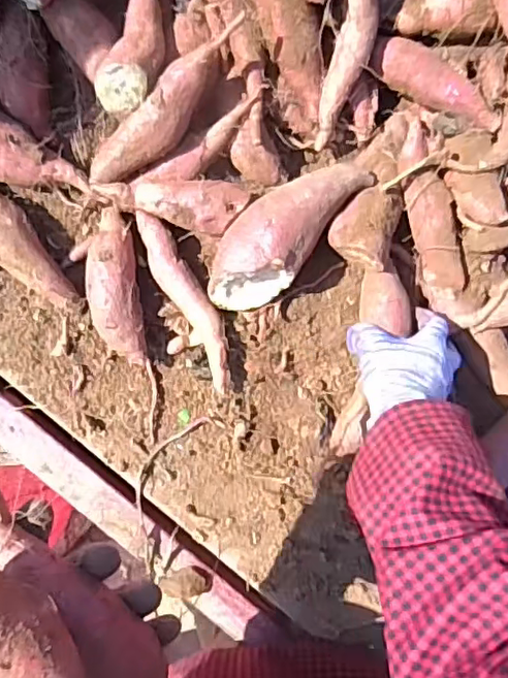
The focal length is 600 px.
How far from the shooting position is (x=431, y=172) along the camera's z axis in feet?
1.814

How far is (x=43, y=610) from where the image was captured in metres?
0.261

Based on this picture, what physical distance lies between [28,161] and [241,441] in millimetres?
328

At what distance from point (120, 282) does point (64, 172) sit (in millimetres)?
120

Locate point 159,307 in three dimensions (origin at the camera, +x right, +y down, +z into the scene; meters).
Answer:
(-0.092, -0.030, 0.582)

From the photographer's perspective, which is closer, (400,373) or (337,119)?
(400,373)

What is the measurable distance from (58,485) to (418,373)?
365 millimetres

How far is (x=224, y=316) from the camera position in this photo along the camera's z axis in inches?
23.42

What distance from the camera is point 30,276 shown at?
0.556 meters

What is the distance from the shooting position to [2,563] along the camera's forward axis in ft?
0.972

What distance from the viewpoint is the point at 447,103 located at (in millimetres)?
567

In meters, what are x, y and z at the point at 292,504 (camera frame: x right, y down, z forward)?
(0.038, 0.164, 0.595)

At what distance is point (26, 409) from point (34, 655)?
0.375 meters

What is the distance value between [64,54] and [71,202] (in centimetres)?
13.3

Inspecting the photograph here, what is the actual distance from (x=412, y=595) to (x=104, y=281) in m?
0.362

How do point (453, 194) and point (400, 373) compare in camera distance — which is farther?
point (453, 194)

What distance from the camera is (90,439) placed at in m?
0.581

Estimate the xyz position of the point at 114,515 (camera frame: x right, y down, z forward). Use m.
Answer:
(-0.142, 0.178, 0.596)

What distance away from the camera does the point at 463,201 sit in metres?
0.563

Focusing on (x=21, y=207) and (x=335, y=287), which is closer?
(x=21, y=207)

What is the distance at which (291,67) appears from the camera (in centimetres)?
56.3

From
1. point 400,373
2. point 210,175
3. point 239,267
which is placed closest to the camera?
point 400,373

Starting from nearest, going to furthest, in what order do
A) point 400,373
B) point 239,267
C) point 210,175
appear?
point 400,373
point 239,267
point 210,175
